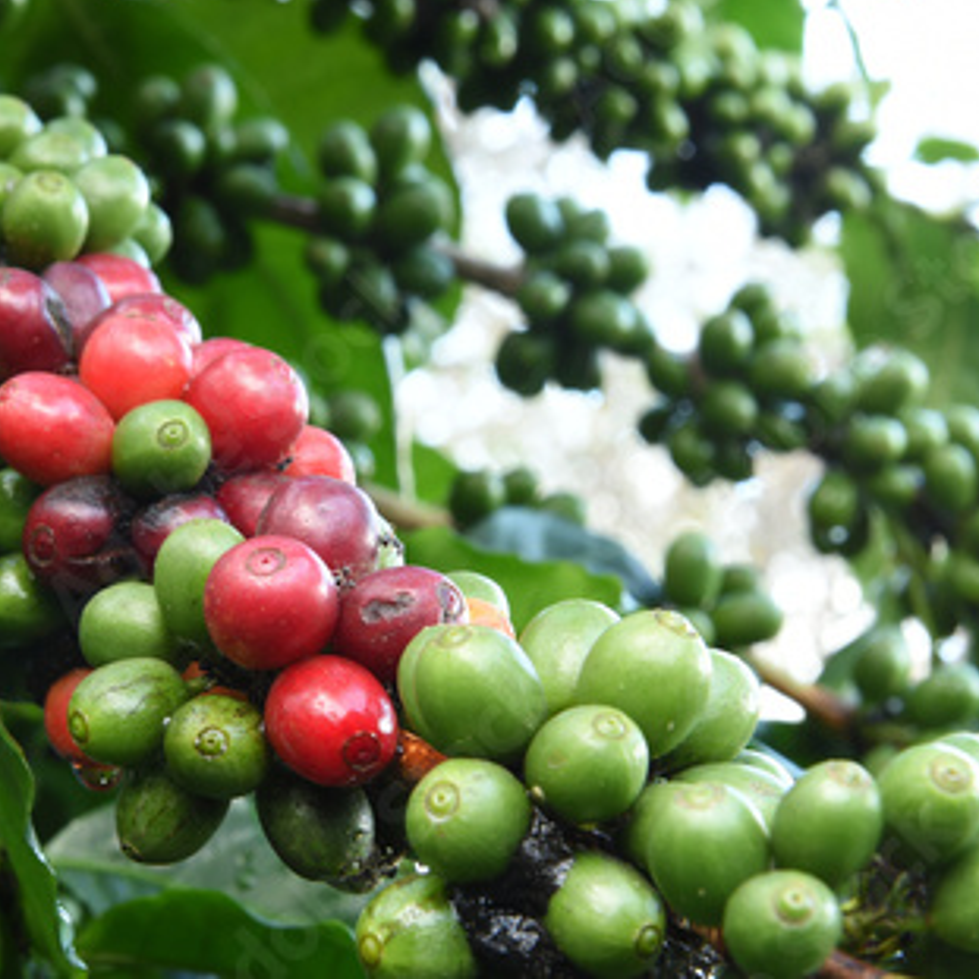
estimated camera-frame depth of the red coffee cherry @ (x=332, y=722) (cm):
23.1
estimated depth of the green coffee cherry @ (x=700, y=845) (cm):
21.5
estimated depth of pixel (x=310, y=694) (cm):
23.3
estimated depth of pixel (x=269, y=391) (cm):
26.3
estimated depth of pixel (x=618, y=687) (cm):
22.7
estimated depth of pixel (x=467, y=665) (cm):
22.4
